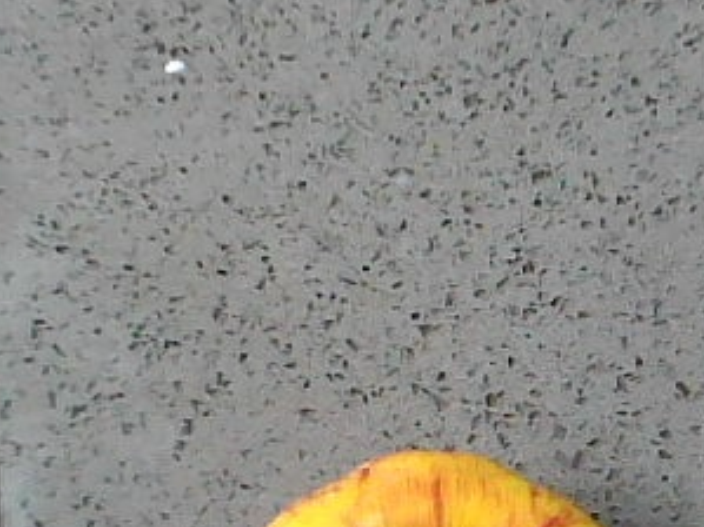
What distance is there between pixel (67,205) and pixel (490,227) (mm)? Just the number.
95
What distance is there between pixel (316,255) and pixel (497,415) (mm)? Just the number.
53
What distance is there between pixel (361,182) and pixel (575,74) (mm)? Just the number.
58
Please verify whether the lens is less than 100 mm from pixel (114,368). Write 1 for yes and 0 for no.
0
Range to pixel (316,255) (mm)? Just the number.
256
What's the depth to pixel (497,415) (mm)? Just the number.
241
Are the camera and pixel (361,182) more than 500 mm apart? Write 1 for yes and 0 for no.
0
